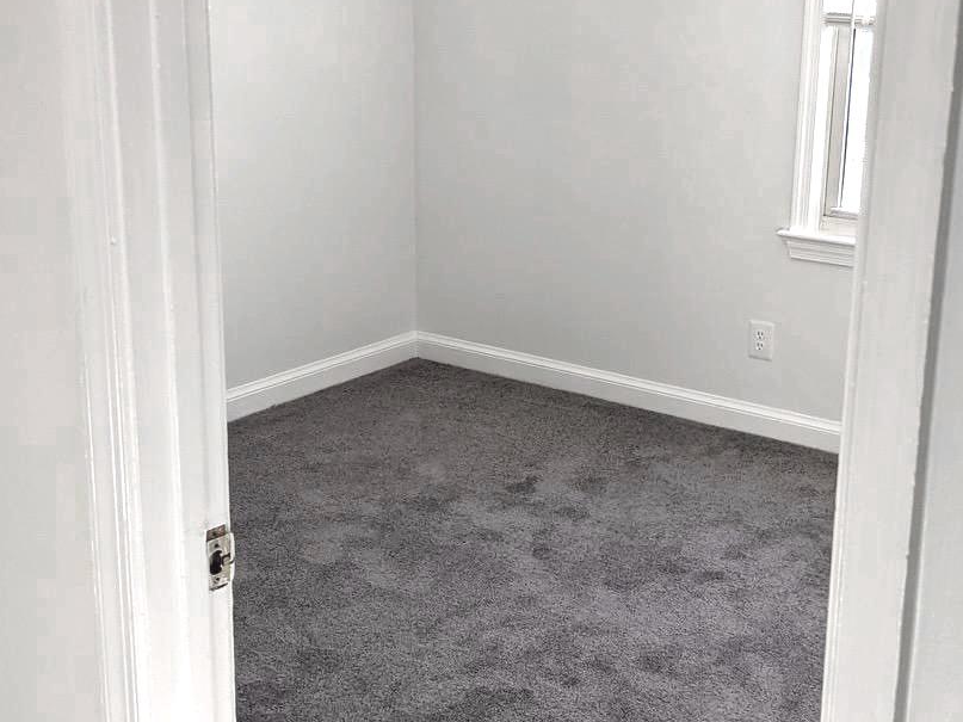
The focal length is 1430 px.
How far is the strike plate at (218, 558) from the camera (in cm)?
158.1
